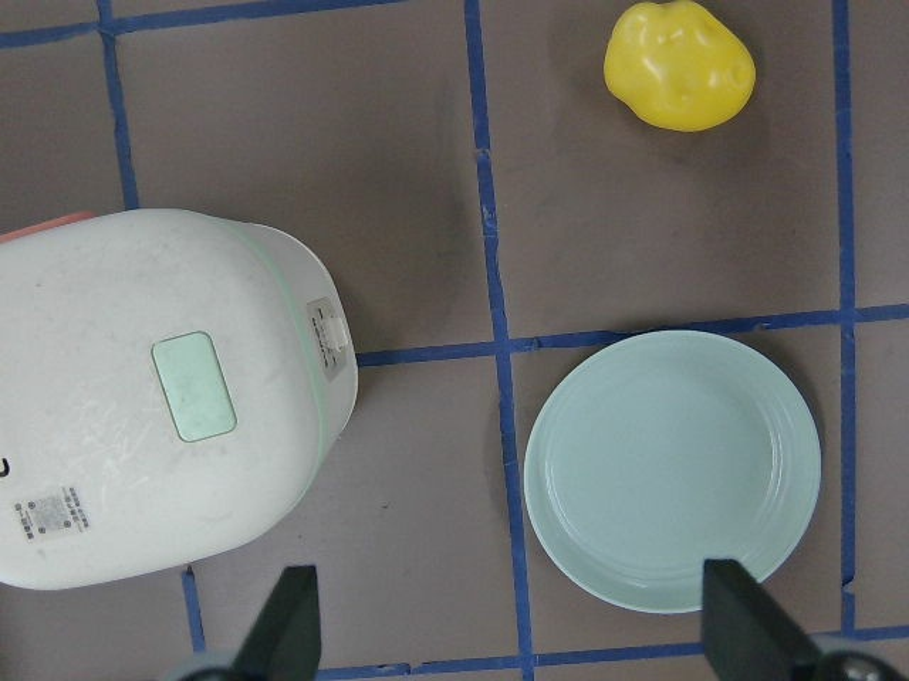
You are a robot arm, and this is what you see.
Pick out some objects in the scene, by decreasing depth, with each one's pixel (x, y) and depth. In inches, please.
light green plate: [661, 454]; 18.2 in
white plastic appliance: [173, 383]; 11.0 in

